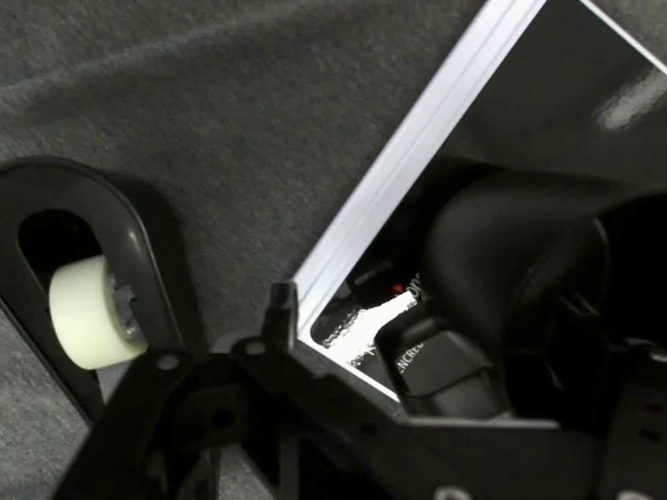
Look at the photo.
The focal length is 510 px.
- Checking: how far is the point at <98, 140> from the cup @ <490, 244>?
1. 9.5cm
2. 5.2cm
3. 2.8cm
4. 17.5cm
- 4
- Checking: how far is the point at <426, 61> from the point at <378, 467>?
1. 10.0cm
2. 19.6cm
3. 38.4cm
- 2
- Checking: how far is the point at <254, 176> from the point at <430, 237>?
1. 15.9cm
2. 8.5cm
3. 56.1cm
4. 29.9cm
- 2
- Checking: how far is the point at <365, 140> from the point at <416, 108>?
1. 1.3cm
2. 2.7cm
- 2
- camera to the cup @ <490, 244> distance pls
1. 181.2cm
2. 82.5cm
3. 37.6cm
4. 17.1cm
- 4
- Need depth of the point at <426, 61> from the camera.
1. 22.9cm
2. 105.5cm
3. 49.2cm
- 1
